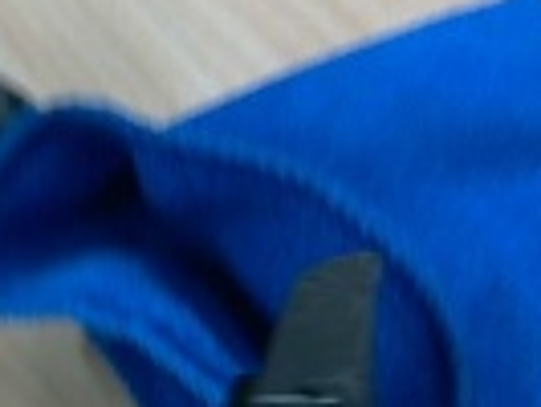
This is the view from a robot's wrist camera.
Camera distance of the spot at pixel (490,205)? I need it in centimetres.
16.8 centimetres

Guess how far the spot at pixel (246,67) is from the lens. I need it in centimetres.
24.0 centimetres

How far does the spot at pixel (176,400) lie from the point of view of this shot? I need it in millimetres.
172 millimetres

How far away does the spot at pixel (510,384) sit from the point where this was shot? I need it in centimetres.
15.0 centimetres

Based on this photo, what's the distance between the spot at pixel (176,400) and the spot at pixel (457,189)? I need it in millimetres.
68 millimetres

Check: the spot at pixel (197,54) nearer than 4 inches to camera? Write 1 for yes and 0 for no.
0

